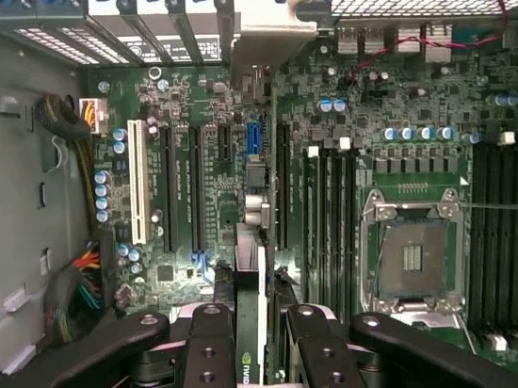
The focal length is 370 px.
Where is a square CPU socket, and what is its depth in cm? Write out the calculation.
Pixel: (414, 246)
Endpoints: (414, 220), (414, 298)
Span in the image = 298 - 220 = 78 px
True span: about 5.8 cm
Distance from the camera = focal length * true span / span in the image = 370 * 5.8 / 78 = 27.5 cm
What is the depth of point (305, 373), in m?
0.08
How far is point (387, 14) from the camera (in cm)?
21.9
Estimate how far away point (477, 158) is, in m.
0.26
